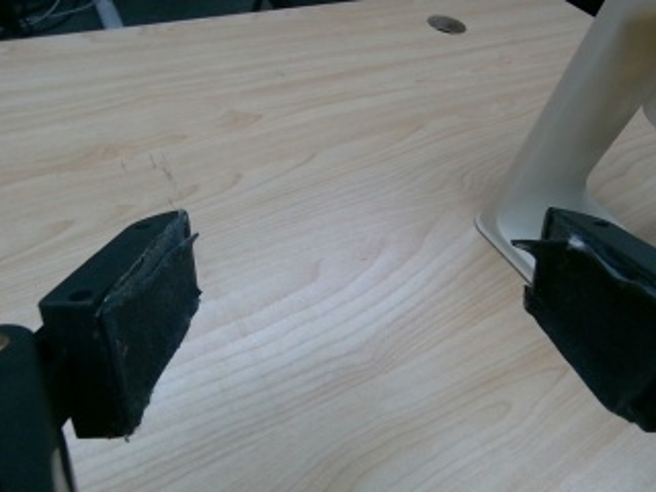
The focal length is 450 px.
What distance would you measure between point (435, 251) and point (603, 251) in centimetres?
22.7

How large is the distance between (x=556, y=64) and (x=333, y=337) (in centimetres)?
46.2

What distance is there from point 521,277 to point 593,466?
0.121 metres

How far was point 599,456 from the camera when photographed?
0.767ft

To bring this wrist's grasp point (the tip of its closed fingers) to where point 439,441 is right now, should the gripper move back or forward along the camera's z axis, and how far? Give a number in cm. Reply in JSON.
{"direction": "forward", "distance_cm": 12.2}

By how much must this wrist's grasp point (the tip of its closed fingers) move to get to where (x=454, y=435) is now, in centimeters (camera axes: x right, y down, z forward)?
(6.0, 10.4, 12.4)

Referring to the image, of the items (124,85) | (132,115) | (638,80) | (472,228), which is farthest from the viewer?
(124,85)

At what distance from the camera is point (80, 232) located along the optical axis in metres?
0.285

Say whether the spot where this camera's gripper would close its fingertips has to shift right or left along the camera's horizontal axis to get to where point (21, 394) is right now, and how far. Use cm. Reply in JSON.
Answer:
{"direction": "left", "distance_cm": 4.6}

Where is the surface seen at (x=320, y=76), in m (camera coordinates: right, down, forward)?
(-0.007, -0.165, 0.435)

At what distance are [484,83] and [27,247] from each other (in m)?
0.439

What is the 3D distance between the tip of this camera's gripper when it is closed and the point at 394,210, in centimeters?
23.0

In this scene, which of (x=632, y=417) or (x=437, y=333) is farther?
(x=437, y=333)

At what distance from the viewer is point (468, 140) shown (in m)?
0.401

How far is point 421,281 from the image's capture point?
29.3cm

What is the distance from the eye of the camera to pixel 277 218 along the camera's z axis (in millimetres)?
312

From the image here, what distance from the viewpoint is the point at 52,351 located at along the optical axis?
0.070m

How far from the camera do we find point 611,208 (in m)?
0.365

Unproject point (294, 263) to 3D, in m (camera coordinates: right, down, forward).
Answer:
(-0.022, 0.011, 0.290)

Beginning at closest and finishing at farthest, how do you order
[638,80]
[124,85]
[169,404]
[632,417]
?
[632,417], [169,404], [638,80], [124,85]

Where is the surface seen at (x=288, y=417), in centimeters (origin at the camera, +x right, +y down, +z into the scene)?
(-2.0, 8.8, 22.8)

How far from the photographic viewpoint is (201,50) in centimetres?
43.9

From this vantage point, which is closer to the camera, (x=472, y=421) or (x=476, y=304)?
(x=472, y=421)

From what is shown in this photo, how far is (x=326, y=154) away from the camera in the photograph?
1.189 ft

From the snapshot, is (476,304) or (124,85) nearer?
(476,304)

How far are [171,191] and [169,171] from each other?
22 millimetres

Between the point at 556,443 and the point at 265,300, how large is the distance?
0.180 meters
